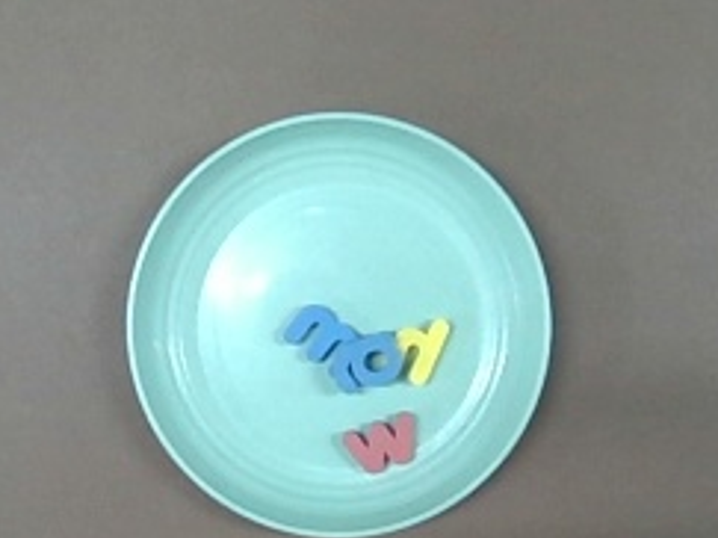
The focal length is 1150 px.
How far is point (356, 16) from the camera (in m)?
0.55
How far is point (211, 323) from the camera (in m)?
0.56
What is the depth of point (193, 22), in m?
0.55
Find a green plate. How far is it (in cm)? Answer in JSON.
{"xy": [350, 214], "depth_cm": 55.4}
